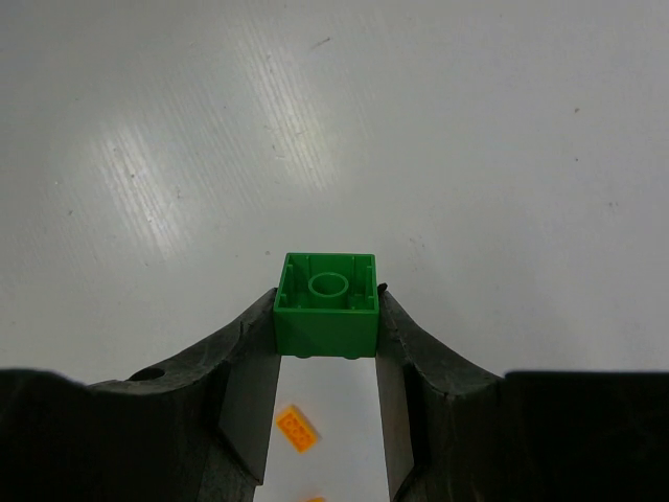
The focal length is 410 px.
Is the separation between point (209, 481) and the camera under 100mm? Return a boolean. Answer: True
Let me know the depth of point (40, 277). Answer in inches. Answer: 11.4in.
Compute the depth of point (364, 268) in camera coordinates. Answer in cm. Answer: 14.4cm.
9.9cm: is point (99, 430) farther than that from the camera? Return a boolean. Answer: False
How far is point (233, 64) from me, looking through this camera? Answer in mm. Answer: 297mm.
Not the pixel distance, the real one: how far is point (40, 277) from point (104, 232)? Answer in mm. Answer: 55mm.
